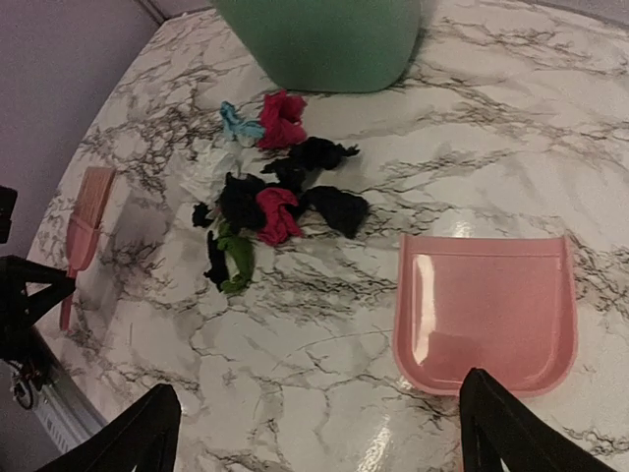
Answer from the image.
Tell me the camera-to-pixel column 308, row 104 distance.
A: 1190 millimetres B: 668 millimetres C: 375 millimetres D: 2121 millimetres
C
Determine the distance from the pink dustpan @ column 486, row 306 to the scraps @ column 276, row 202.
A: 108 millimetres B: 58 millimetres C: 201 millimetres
C
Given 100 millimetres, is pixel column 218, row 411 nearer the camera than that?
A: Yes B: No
B
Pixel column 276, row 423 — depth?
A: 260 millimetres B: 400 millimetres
A
